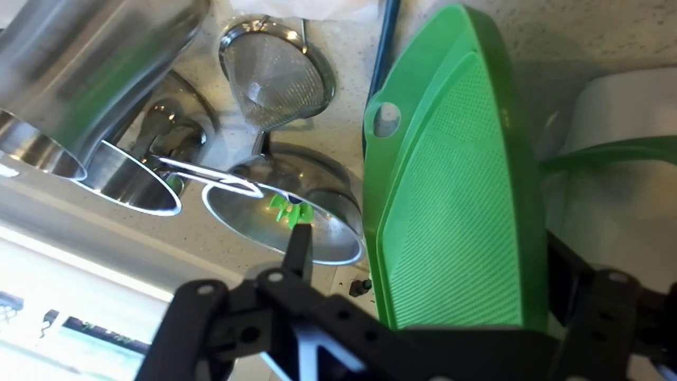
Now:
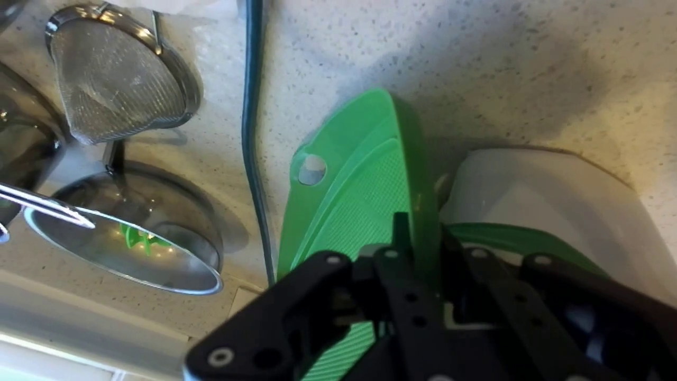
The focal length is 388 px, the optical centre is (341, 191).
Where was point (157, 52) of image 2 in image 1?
[304, 51]
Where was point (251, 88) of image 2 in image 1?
[378, 77]
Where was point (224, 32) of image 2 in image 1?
[360, 31]
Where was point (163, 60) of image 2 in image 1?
[308, 57]
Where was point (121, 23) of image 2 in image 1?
[275, 30]
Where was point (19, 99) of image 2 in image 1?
[184, 99]
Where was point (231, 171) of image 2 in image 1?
[347, 152]
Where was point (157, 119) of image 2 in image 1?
[299, 108]
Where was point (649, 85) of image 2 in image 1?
out of view
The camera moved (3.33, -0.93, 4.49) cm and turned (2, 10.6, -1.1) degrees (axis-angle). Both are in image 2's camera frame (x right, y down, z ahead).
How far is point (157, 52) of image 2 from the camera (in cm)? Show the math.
Match in image 1: (304, 51)
Lens distortion: small
Corrected for the turn = (304, 51) rotated by (-2, -10.6, 1.1) degrees = (233, 60)
Shift in x = 233 − 157 = 76 px
Pixels from centre = 233 − 341 = -108 px
Depth = (focal length × move right − pixels from centre × move ahead) ÷ shift = (388 × 3.33 − (-108) × 4.49) ÷ 76 = (1292.04 − (-484.92)) ÷ 76 = 1776.96 ÷ 76 = 23.4 cm
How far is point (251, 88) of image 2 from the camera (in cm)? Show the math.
Match in image 1: (378, 77)
Lens distortion: small
Corrected for the turn = (378, 77) rotated by (-2, -10.6, 1.1) degrees = (308, 92)
Shift in x = 308 − 251 = 57 px
Pixels from centre = 308 − 341 = -33 px
Depth = (focal length × move right − pixels from centre × move ahead) ÷ shift = (388 × 3.33 − (-33) × 4.49) ÷ 57 = (1292.04 − (-148.17)) ÷ 57 = 1440.21 ÷ 57 = 25.3 cm
